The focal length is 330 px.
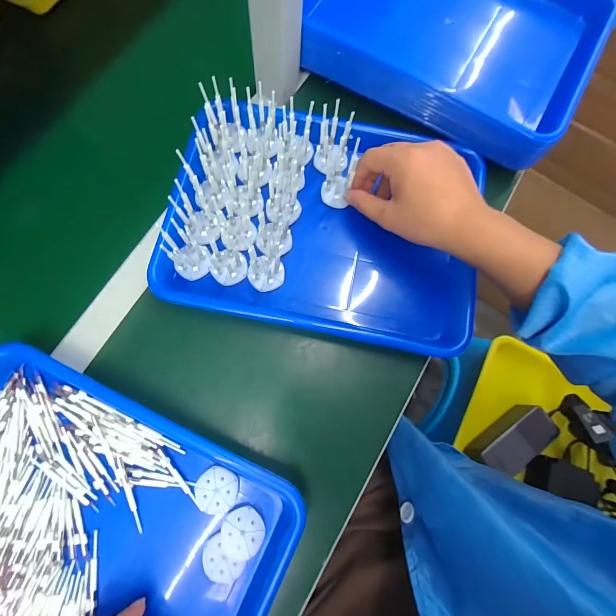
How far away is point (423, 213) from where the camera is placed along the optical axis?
305mm

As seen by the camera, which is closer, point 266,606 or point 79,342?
point 266,606

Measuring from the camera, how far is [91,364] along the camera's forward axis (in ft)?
1.06

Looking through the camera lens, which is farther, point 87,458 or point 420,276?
point 420,276

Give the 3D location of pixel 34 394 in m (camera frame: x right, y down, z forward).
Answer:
(-0.262, 0.083, 0.302)

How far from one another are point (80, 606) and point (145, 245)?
1.098 ft

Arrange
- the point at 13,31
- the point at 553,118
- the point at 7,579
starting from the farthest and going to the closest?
the point at 13,31 → the point at 553,118 → the point at 7,579

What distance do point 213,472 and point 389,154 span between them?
33.8 cm

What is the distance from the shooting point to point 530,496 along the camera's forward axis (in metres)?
0.30

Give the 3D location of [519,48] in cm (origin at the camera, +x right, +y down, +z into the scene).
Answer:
(27.1, -33.4, 43.7)

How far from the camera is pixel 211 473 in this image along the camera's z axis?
0.975 feet

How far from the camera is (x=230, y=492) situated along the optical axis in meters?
0.29

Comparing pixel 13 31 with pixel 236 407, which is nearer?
pixel 236 407

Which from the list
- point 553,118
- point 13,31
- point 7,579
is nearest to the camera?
point 7,579

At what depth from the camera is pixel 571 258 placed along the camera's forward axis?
0.26 metres

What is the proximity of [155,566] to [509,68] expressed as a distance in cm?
70.3

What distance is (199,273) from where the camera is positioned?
1.129 feet

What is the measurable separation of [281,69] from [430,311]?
1.024 ft

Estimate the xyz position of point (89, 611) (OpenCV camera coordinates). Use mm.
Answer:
(-185, 256, 267)

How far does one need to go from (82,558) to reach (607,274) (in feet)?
1.60

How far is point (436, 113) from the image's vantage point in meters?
0.39

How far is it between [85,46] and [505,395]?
93.9 centimetres

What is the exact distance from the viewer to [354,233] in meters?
0.39
